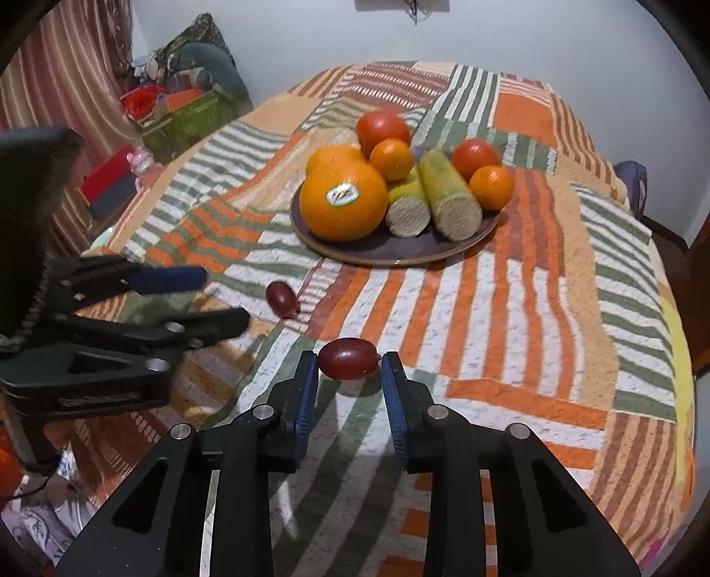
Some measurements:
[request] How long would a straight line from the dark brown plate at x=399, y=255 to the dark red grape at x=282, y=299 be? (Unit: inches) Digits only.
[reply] 3.4
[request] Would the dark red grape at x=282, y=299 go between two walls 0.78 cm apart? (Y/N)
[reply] N
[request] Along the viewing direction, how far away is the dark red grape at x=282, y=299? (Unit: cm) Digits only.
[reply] 17.0
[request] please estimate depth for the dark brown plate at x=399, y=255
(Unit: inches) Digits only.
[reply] 7.4
